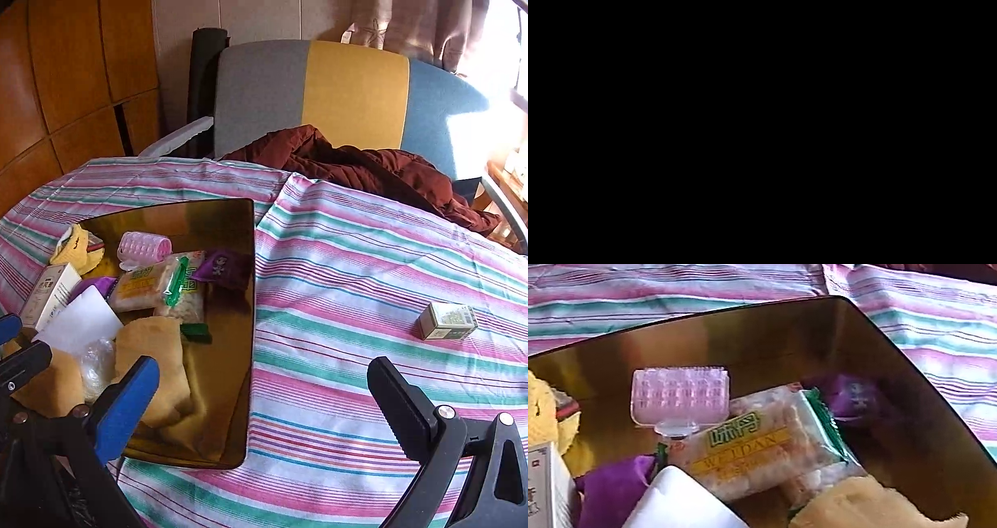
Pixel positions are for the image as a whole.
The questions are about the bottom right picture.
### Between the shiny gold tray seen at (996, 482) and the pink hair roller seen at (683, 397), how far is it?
Best guess: 0.199 m.

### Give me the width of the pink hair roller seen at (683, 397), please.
Looks like 0.065 m.

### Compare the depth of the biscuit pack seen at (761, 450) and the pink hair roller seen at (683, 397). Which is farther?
I'd go with the pink hair roller.

